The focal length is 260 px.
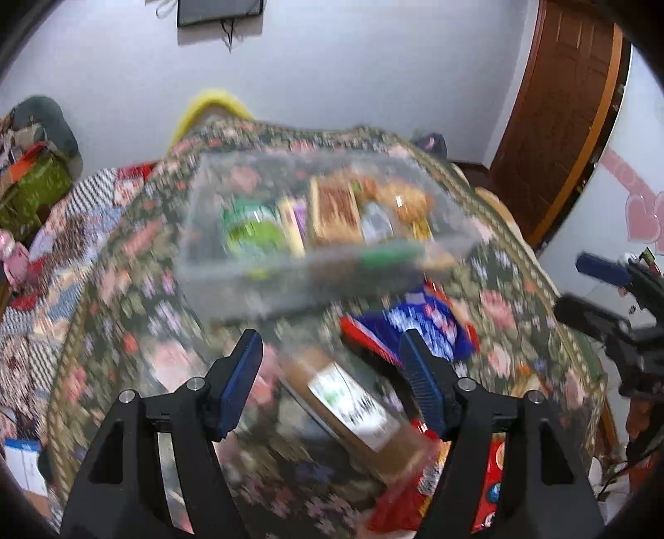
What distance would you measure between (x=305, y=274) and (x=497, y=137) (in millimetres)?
2288

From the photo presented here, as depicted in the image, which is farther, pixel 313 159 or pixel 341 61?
pixel 341 61

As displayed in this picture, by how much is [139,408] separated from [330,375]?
0.117 meters

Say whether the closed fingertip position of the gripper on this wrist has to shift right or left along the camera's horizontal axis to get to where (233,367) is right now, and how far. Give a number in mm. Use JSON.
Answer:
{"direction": "left", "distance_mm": 36}

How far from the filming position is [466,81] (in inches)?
48.19

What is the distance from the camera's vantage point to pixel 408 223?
0.255 m

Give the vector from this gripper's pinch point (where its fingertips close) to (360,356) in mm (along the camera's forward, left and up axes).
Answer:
(64, -22, -36)

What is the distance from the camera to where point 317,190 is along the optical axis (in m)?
0.198

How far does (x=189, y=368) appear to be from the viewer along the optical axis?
17.0 cm

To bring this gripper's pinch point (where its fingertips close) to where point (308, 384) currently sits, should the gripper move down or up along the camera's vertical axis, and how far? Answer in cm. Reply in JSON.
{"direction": "down", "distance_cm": 3.8}

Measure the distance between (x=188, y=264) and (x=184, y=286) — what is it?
1.5 centimetres

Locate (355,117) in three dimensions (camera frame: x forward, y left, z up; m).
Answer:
(1.319, -0.136, 0.890)

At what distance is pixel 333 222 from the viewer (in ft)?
0.585

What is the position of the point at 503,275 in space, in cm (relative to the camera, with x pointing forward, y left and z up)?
(28.3, -22.6, -1.1)

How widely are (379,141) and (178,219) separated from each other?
1.532 feet

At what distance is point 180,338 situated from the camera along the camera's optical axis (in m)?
0.183

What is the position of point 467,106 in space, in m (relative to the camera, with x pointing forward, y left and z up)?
(1.394, -0.983, 1.179)

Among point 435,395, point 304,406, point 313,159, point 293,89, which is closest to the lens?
point 435,395

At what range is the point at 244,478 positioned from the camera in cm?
12.3

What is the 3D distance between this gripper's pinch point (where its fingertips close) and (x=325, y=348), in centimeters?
7.3

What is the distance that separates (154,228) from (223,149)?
0.212m

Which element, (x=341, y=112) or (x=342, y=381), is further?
(x=341, y=112)

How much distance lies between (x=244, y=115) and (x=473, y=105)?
158.5 cm

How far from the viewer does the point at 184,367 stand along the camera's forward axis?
169mm

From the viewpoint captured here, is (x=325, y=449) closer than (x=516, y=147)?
Yes

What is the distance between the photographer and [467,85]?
1251 millimetres

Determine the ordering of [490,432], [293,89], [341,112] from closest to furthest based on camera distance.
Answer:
1. [490,432]
2. [293,89]
3. [341,112]
